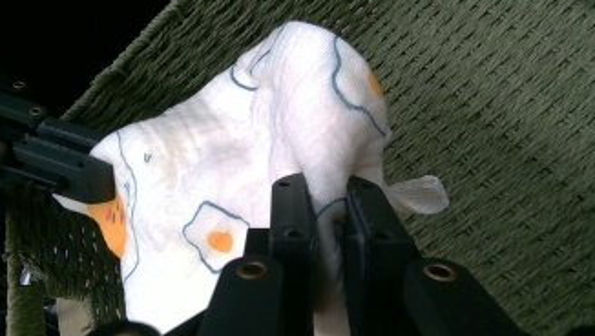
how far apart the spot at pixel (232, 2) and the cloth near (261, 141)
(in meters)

Estimated: 0.143 meters.

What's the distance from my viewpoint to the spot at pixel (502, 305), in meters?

0.194 meters, roughly.

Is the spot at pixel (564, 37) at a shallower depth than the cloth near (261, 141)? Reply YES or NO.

NO.

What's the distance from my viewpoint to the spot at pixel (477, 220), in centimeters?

Maybe 21.5 centimeters.

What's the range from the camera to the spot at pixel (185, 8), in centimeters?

It's 24.1 centimeters away.

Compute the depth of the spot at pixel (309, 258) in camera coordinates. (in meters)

It's 0.079 meters away.

